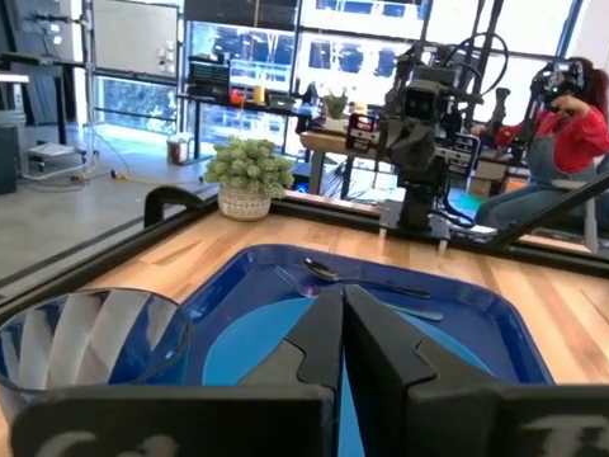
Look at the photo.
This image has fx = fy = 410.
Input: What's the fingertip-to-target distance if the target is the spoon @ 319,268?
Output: about 43.9 centimeters
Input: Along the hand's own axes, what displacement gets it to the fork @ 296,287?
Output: left by 1.9 centimeters, down by 18.3 centimeters, forward by 35.9 centimeters
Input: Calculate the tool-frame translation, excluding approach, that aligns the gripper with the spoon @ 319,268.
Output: right by 1.1 centimeters, down by 17.7 centimeters
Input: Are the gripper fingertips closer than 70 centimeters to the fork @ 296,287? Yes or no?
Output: yes
